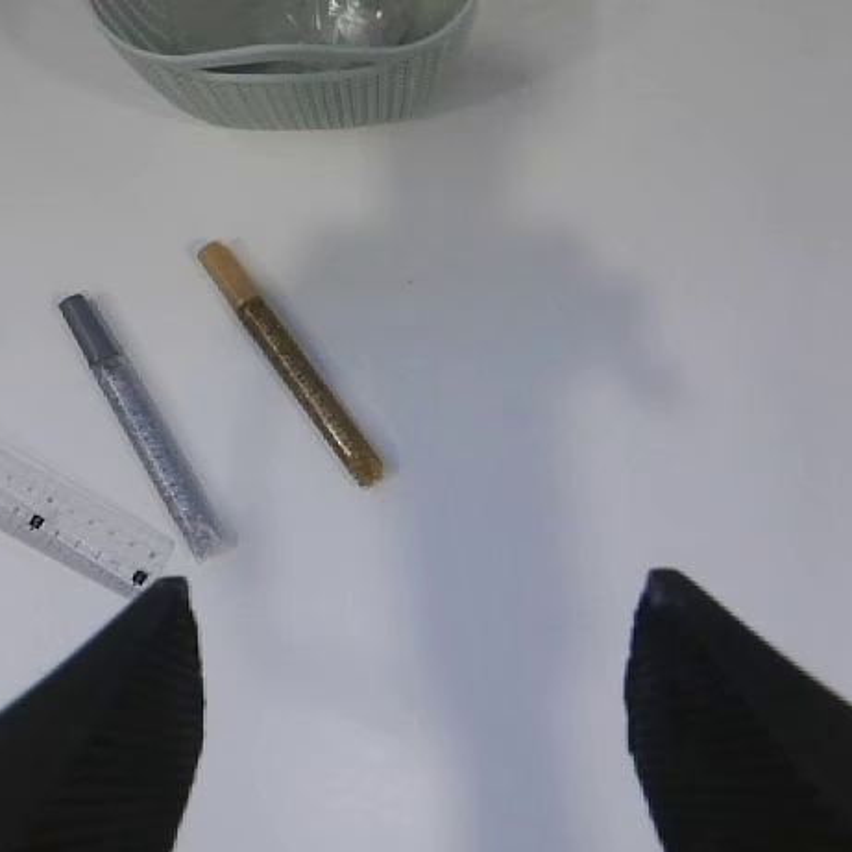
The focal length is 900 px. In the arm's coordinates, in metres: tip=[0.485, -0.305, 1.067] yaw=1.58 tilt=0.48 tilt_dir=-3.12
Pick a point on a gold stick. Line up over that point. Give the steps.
Gold stick: at (291, 365)
Going straight down, the gripper lands at: (403, 499)
Gap right in the image ≈ -0.048 m
Gap up in the image ≈ 0.059 m
Image right, in the arm's axes = (cos(yaw), sin(yaw)) = (cos(1.58), sin(1.58)) = (-0.009, 1.000)
Image up, in the arm's axes = (-sin(yaw), cos(yaw)) = (-1.000, -0.009)
Move = gap right · image right + gap up · image up = -0.048 · (-0.009, 1.000) + 0.059 · (-1.000, -0.009) = (-0.059, -0.049) m
New position = tip + move = (0.485, -0.305) + (-0.059, -0.049) = (0.426, -0.354) m
Distance to move = √((-0.059)² + (-0.049)²) = 0.077 m
Lined up before the move (within 0.02 m)? 0.077 ≥ 0.02, so no
